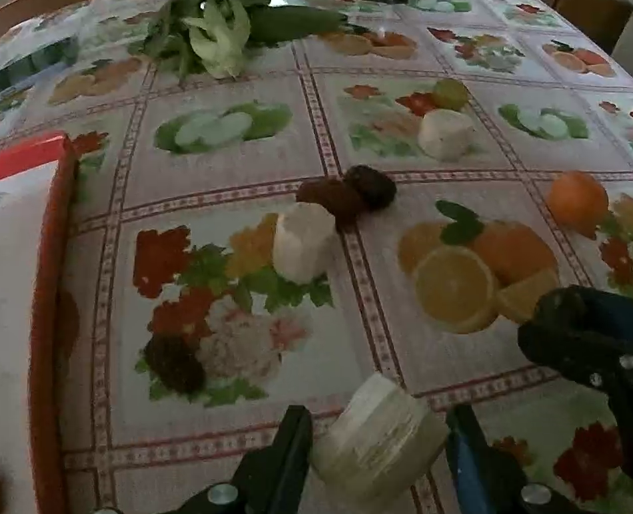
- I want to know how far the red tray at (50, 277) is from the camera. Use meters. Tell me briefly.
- The estimated depth of the red tray at (50, 277) from the camera is 0.154 meters.
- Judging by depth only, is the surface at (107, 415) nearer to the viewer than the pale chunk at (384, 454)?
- no
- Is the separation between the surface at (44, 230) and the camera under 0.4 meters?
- yes
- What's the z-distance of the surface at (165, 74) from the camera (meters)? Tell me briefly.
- Seen from the camera, the surface at (165, 74) lies at a depth of 0.286 meters.
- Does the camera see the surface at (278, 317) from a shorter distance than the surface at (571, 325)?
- no
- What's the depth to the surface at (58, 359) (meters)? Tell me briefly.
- The z-distance from the camera to the surface at (58, 359) is 0.153 meters.
